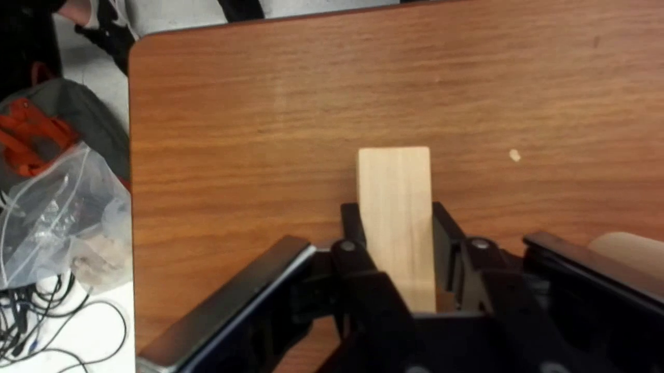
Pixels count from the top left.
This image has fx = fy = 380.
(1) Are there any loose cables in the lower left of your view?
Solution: Yes, several thin ones
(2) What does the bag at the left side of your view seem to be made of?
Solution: Clear plastic
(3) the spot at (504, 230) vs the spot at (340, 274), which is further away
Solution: The spot at (504, 230)
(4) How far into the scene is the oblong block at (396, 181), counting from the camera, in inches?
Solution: 6.2 in
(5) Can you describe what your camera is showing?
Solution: A black gripper is around a pale, oblong wooden block above a brown wood-grain table, with a clear plastic bag, a grey and orange bag and tangled cables off to the left.
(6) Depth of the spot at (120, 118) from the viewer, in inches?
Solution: 40.5 in
